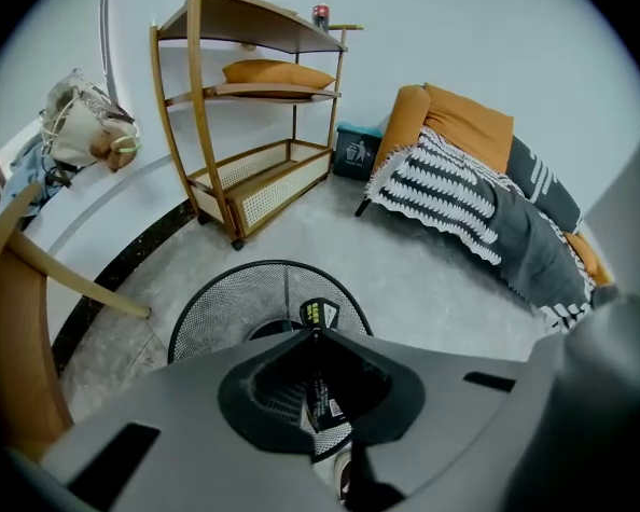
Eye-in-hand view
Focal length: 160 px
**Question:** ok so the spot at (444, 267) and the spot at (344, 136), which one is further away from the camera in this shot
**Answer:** spot at (344, 136)

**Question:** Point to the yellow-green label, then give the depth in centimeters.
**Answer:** (320, 315), 11.9 centimetres

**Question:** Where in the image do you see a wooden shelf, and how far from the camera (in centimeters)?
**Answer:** (253, 161), 70.5 centimetres

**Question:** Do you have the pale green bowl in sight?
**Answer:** No

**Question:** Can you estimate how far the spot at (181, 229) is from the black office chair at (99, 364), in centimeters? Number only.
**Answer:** Not in the image

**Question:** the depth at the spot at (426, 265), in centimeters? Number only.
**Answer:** 61.4

